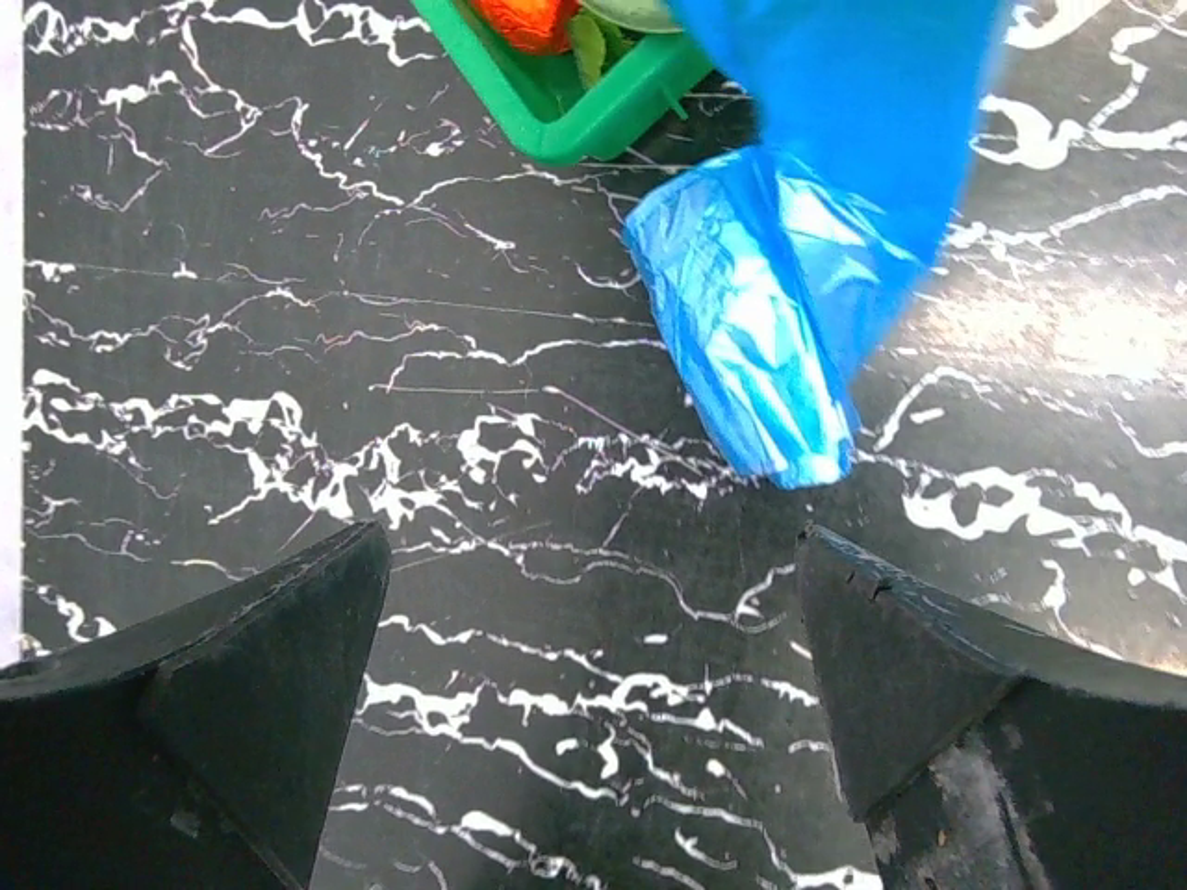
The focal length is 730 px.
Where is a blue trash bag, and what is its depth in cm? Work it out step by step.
Pixel: (781, 254)
Edge pixels: (666, 183), (935, 254)
Size in pixels = √((935 − 666)² + (254 − 183)²) = 278 px
Physical size ≈ 9.1 cm
Distance from the camera = focal length × physical size ÷ size in pixels = 730 × 9.1 ÷ 278 = 23.9 cm
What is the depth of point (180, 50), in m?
0.373
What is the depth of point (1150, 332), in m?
0.239
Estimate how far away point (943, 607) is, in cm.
10.1
